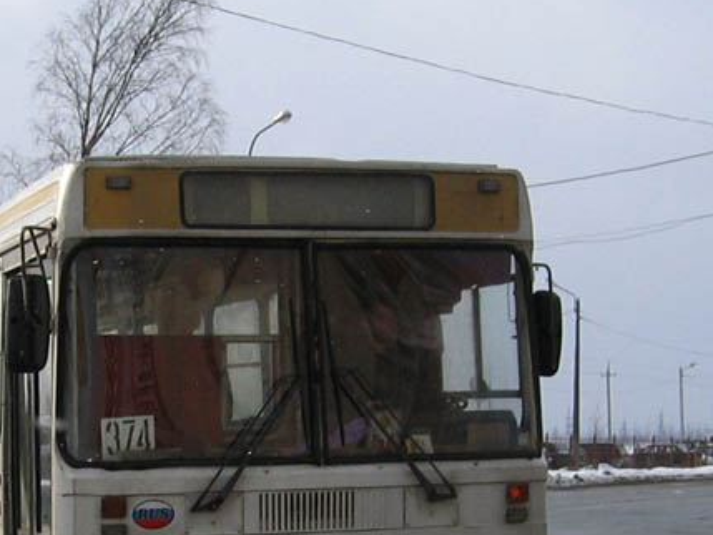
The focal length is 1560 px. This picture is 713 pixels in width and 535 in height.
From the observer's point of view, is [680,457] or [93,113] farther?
[680,457]

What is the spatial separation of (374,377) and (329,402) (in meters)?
0.27

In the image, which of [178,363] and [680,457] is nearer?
[178,363]

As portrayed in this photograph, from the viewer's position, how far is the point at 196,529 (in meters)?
6.96

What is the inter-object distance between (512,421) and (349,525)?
103cm

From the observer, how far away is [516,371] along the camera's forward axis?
779cm

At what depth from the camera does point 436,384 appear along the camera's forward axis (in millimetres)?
7567

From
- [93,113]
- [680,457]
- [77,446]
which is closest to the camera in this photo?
[77,446]

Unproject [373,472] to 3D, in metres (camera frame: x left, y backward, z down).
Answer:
(-0.08, -7.30, 0.96)

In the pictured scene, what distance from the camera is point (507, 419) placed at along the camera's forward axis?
25.3 feet

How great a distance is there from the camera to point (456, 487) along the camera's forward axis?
744cm

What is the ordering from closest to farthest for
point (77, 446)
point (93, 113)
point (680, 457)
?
point (77, 446) → point (93, 113) → point (680, 457)

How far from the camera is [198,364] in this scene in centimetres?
712

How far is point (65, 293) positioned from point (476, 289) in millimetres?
2041

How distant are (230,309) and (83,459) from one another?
38.6 inches

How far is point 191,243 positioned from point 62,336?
0.75 metres

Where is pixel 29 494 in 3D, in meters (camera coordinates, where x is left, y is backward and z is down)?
(1.62, -7.57, 1.12)

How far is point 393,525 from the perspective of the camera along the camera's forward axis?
731cm

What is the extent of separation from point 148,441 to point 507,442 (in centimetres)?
180

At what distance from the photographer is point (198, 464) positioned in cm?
703

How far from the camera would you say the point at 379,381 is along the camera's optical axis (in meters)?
7.43

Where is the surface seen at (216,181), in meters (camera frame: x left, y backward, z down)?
(0.66, -7.39, -0.40)
